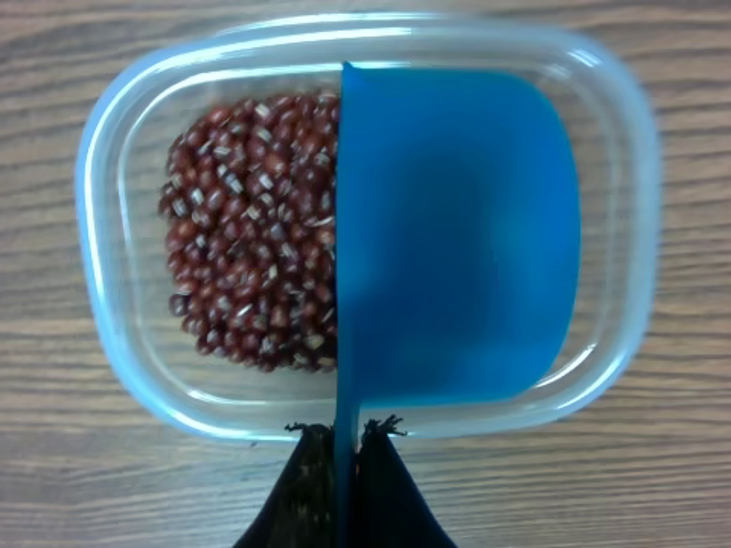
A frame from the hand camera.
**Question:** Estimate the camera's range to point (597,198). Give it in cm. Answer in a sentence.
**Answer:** The camera is separated from point (597,198) by 20.5 cm.

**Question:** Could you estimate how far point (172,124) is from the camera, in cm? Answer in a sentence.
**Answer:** In camera coordinates, point (172,124) has a depth of 19.4 cm.

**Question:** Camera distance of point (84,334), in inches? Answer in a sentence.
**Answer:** Relative to the camera, point (84,334) sits at a depth of 8.4 in.

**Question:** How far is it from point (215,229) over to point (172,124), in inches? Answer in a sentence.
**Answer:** Between point (215,229) and point (172,124), the distance is 2.4 in.

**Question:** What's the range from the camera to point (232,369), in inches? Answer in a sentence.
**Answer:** Relative to the camera, point (232,369) sits at a depth of 8.6 in.

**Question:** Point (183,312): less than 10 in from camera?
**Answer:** yes

